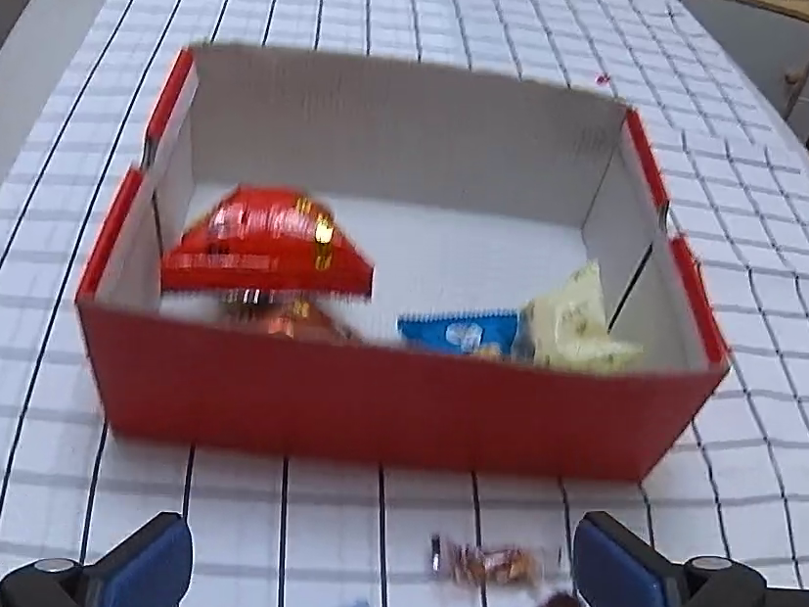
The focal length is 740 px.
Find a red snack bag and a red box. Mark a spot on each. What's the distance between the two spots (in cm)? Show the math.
Red snack bag: pixel (263, 237), depth: about 36.8 cm
Red box: pixel (475, 189), depth: about 48.7 cm
Offset across the image: about 13.4 cm
Depth offset = 48.7 - 36.8 = 11.9 cm
Total distance = sqrt(offset across the image^2 + depth offset^2) = sqrt(13.4^2 + 11.9^2) = 17.9 cm
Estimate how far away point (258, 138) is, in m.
0.457
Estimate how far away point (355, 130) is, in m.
0.454
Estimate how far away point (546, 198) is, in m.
0.490
